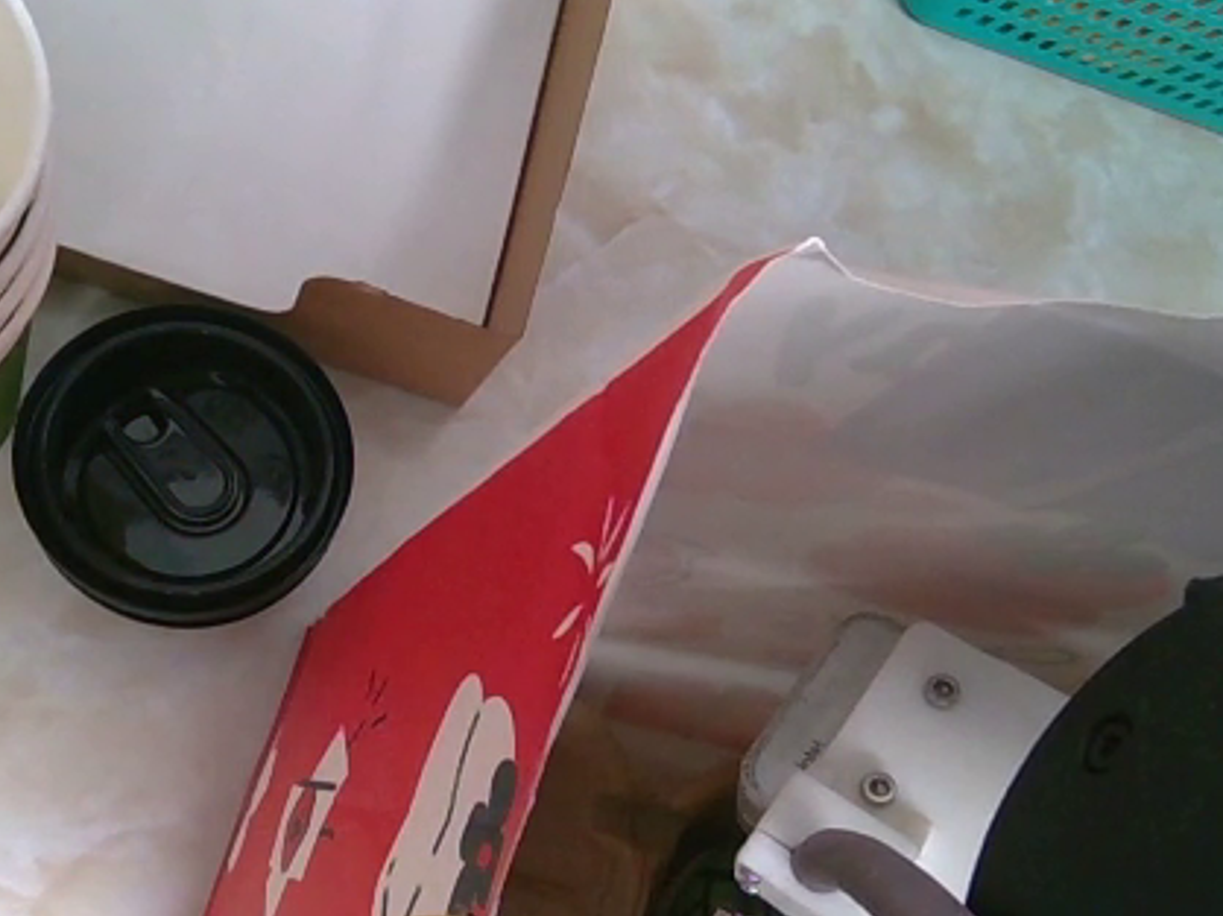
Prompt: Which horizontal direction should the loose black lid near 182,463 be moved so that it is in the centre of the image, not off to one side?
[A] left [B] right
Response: [B]

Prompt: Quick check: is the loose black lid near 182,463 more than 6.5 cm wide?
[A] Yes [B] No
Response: [A]

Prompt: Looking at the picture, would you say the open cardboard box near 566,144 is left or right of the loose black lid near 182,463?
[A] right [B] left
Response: [A]

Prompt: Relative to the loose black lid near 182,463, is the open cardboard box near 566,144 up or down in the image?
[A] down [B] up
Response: [B]

